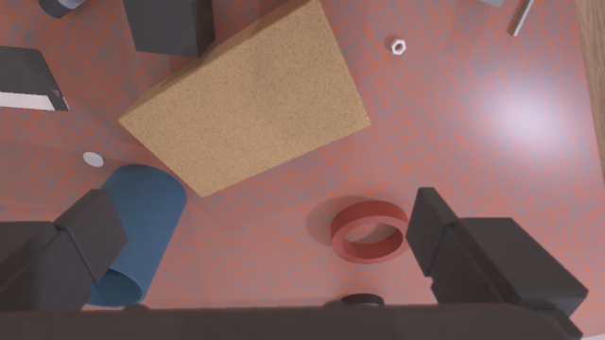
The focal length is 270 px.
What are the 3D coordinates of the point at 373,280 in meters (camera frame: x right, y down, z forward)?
(0.119, 0.185, 0.449)

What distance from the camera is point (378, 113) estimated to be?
25.0cm

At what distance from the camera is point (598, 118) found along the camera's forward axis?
4.323ft

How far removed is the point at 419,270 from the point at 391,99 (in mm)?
309

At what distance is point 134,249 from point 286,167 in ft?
0.52

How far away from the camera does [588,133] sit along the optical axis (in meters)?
0.27

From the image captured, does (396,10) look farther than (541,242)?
No

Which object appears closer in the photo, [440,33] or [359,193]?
[440,33]

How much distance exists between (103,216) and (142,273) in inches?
6.79

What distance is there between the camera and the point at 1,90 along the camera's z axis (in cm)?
23.4

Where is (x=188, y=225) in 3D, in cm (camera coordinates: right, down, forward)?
(-14.9, 7.2, 35.4)

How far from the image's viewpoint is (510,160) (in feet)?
0.94

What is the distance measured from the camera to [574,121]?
25.6cm

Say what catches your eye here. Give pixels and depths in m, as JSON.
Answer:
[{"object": "nut", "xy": [401, 48], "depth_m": 0.211}, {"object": "block", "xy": [171, 25], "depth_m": 0.163}, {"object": "coin", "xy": [94, 159], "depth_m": 0.281}, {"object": "card", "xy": [27, 80], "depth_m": 0.228}, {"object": "mug", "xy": [146, 229], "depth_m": 0.247}, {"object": "box", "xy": [251, 101], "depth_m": 0.185}]

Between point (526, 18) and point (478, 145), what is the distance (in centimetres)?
11.6

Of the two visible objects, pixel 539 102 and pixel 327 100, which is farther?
pixel 539 102

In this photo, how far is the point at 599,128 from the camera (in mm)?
1355

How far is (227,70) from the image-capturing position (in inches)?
6.73
